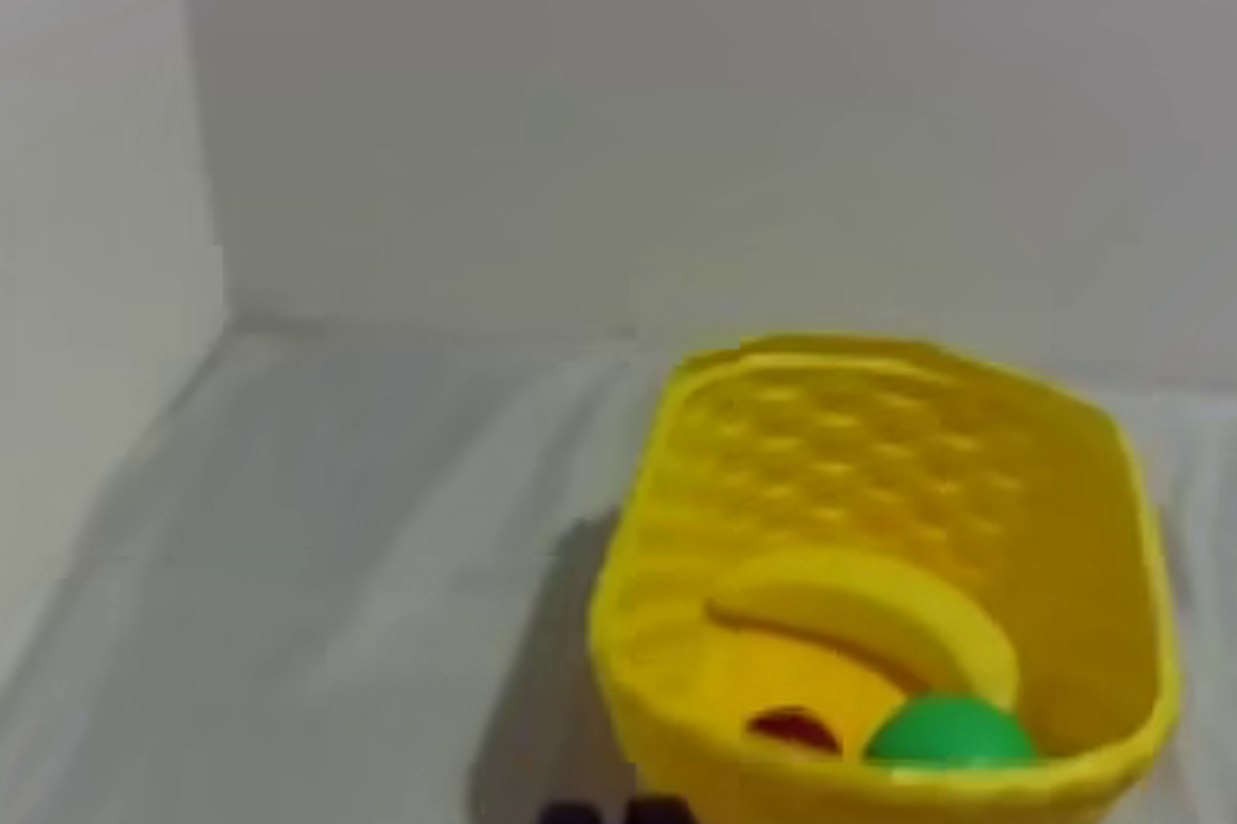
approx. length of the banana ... 4.8 in
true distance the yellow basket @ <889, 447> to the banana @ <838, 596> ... 2.7 in
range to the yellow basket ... 20.4 in
